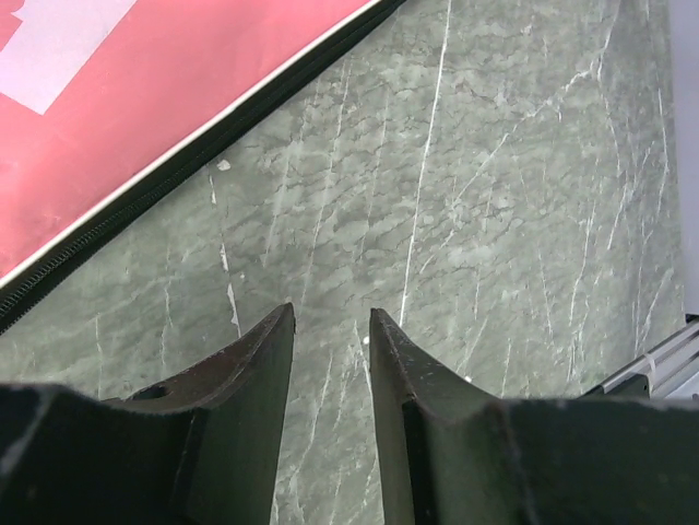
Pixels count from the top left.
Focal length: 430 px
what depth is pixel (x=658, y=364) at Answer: roughly 52.2 centimetres
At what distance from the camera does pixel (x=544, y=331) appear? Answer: roughly 39.5 centimetres
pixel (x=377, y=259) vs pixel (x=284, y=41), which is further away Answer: pixel (x=377, y=259)
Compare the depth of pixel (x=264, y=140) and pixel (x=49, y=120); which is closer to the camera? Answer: pixel (x=49, y=120)
